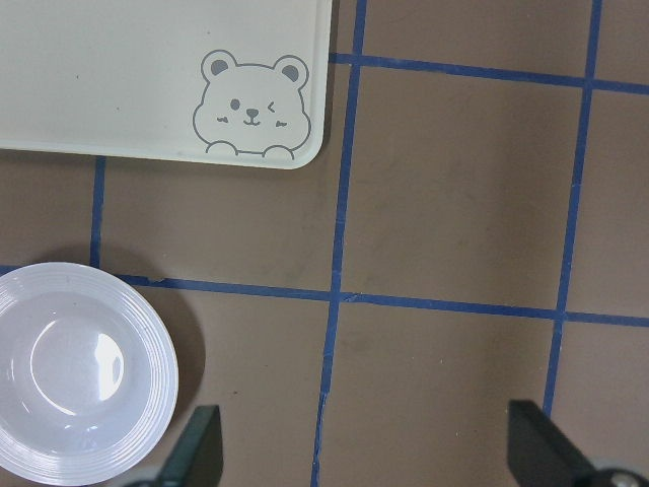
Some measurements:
1. Dragging the plate at pixel (88, 367) to the right in the image: away from the centre or toward the centre?
(A) toward the centre
(B) away from the centre
A
2. As a diptych made by cutting this image in two, which panel shows the part of the tray at pixel (213, 81), right or left?
(A) left
(B) right
A
